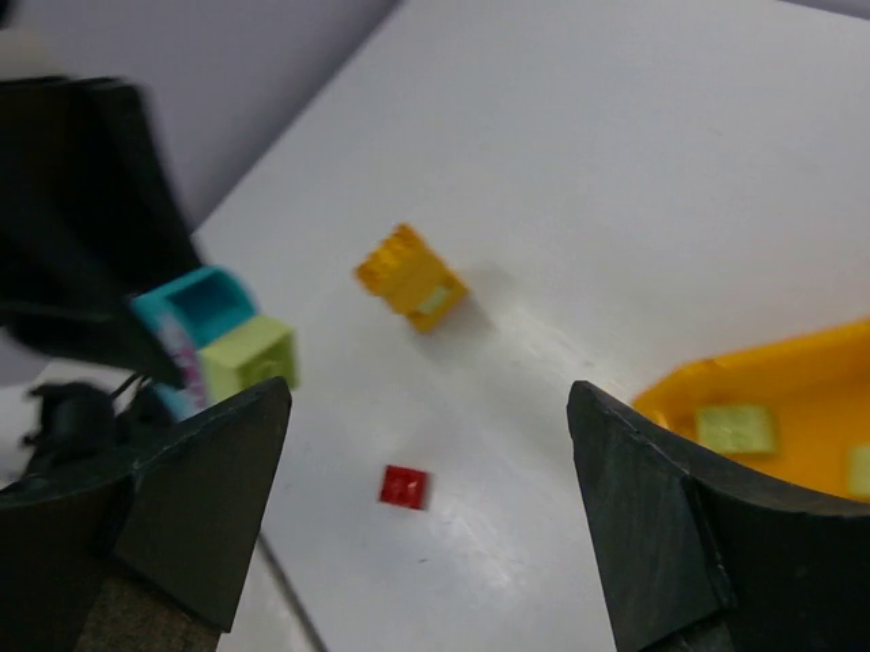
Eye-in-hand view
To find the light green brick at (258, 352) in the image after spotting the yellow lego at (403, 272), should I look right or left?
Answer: left
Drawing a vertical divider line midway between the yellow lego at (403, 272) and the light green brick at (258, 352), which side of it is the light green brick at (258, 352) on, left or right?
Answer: left
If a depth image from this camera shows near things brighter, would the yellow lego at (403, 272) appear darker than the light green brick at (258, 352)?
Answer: yes
